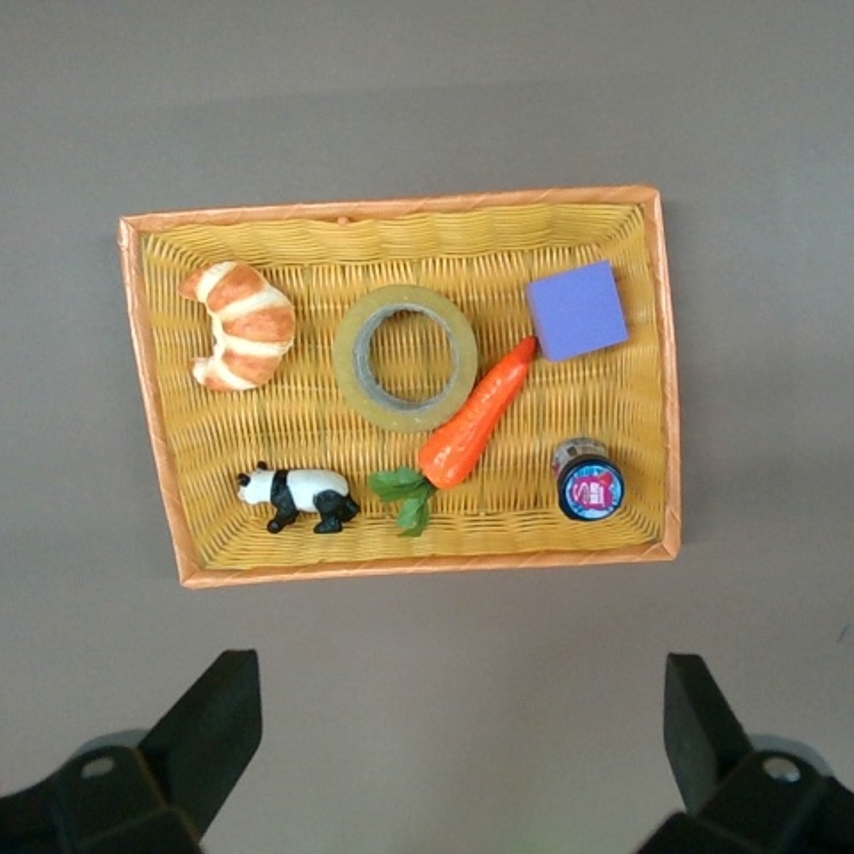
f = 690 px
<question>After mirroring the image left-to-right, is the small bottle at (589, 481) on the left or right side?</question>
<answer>left</answer>
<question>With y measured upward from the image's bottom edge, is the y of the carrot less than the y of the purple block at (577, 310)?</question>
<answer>yes</answer>
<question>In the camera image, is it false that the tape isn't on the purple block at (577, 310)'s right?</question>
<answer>no</answer>
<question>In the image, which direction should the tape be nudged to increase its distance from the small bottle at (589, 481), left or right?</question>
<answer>left</answer>
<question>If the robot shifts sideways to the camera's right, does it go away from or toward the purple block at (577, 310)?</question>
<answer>toward</answer>
